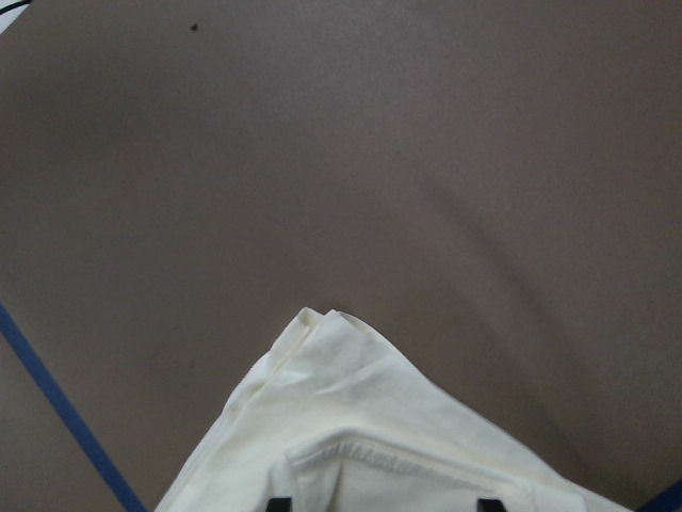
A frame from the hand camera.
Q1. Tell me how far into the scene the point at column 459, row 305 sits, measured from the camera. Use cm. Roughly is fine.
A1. The depth is 24 cm.

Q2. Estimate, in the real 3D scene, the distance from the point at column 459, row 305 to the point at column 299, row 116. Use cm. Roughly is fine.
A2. Around 12 cm.

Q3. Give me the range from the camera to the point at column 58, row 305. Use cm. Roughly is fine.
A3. About 27 cm from the camera.

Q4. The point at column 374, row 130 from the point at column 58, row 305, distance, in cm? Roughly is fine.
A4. Around 20 cm.

